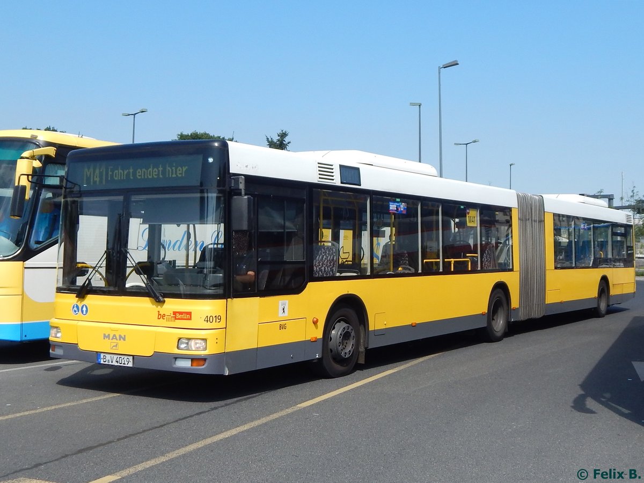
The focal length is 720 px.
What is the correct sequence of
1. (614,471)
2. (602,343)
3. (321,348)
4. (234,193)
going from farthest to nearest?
(602,343) > (321,348) > (234,193) > (614,471)

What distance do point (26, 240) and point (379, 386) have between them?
5.67 m

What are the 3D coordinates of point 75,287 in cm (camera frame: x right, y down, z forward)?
(-295, 56, 866)

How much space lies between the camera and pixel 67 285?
8.76 meters

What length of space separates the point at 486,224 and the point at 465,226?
1000mm

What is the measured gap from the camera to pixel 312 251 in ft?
30.7

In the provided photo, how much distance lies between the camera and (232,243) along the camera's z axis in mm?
7992

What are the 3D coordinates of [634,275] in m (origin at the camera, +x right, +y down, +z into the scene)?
(9.65, 1.04, 22.38)

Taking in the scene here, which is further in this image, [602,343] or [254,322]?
[602,343]

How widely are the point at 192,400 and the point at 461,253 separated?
6407 mm

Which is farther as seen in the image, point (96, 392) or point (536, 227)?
point (536, 227)

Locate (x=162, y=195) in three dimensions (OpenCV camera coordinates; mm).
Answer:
(-1779, -519, 8086)

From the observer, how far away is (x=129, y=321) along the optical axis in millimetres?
8141

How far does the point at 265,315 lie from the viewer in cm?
851

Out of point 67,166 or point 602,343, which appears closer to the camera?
point 67,166

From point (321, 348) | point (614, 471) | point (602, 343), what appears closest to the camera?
point (614, 471)

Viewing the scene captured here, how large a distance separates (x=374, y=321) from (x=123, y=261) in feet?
12.7

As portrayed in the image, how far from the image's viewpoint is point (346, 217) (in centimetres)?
1005

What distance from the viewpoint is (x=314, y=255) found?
938 centimetres

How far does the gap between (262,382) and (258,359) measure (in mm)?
1266

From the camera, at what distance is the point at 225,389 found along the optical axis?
29.7ft

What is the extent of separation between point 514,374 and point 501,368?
0.51m

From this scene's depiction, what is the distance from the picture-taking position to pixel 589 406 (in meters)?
8.15
